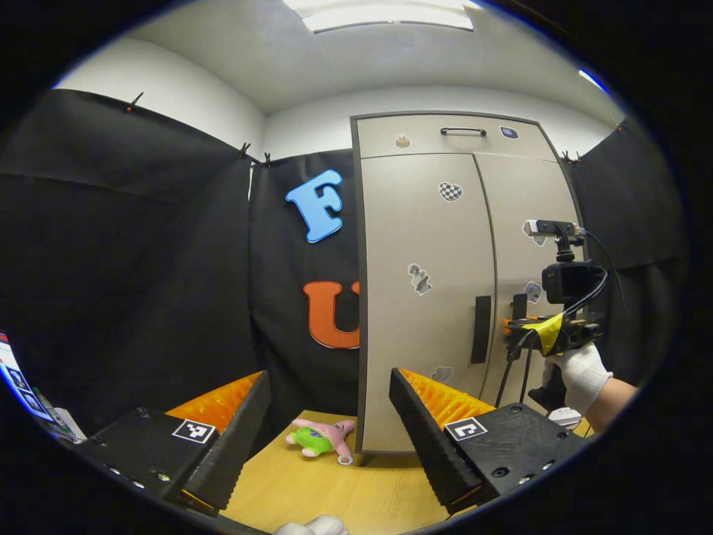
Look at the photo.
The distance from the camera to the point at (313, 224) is 99.1 cm.
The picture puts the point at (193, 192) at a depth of 71.3 cm.
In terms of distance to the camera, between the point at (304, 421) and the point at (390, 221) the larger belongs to the point at (304, 421).
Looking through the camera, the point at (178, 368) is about 58.2 cm away.
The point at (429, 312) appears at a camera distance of 45.5 cm.
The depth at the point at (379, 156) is 49.1 cm.
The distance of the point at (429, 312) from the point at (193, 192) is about 91.9 cm.
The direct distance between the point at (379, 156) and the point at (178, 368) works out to 96.7 cm.
